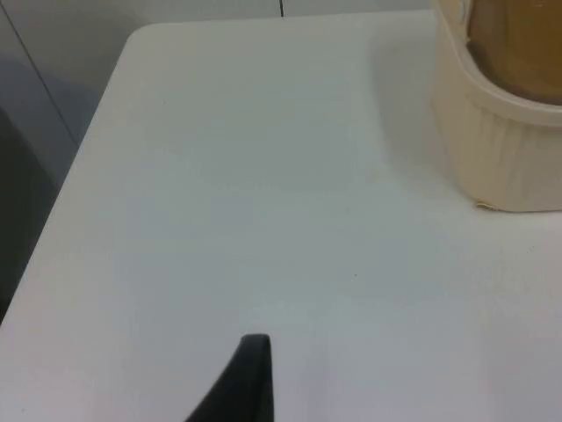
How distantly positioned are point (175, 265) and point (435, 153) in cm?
28.1

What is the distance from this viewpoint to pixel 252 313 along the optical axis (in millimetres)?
441

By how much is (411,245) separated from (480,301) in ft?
0.244

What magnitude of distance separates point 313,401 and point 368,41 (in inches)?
18.77

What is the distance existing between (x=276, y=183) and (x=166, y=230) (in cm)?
11.7

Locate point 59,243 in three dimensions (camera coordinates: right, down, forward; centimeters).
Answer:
(-21.2, 2.1, 51.1)

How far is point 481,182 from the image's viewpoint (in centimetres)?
47.6

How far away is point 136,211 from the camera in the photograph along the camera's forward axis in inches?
20.85

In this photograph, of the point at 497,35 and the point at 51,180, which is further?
the point at 51,180

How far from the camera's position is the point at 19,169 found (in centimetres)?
102.0

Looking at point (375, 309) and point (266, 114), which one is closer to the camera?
point (375, 309)

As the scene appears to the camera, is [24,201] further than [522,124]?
Yes

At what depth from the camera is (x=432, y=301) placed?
435 mm

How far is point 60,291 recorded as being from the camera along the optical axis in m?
0.474

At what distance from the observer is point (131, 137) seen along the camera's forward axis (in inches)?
23.85

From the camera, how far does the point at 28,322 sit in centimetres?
45.5

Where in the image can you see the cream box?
[500, 150]

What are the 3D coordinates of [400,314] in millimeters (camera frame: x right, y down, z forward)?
(93, 74, 430)
